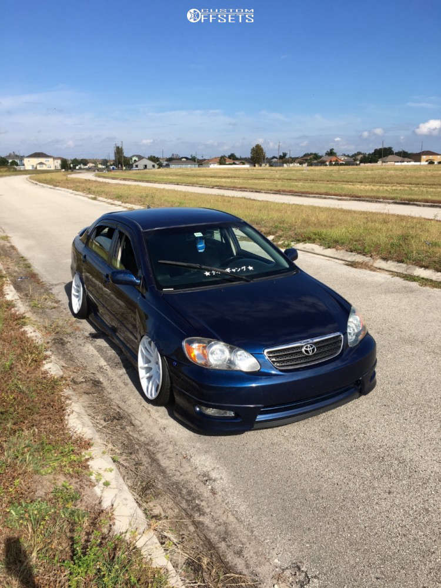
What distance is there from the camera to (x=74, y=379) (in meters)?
4.64

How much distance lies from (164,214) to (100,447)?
8.84 feet

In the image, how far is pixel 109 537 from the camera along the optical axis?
2.58 metres

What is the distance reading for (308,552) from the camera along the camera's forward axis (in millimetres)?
2594

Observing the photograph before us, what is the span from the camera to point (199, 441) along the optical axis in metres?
3.69

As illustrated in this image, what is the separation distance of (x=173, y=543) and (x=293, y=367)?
1.35 metres

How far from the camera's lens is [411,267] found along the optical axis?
879cm

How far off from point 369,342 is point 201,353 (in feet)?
4.50

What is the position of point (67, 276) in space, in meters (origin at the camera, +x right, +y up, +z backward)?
(-2.74, 0.31, -8.96)

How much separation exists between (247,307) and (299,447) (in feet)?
3.58

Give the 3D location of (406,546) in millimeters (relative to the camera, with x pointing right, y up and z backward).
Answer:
(967, -1313, -2605)

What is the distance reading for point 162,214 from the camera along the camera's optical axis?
538 cm

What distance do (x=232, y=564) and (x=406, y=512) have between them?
41.6 inches

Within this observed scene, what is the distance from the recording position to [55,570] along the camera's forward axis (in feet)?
7.66

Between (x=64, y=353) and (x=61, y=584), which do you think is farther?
(x=64, y=353)

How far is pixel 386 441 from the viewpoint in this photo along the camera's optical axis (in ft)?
11.8

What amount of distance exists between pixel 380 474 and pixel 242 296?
5.46 ft

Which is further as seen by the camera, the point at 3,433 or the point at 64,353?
the point at 64,353

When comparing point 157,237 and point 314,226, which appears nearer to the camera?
point 157,237

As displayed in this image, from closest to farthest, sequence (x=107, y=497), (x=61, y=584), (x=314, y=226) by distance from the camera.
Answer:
(x=61, y=584) → (x=107, y=497) → (x=314, y=226)

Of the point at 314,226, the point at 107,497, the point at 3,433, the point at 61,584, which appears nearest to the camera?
the point at 61,584

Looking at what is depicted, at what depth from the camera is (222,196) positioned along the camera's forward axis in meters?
27.0

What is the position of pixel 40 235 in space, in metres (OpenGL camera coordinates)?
(-5.09, 1.65, -14.16)
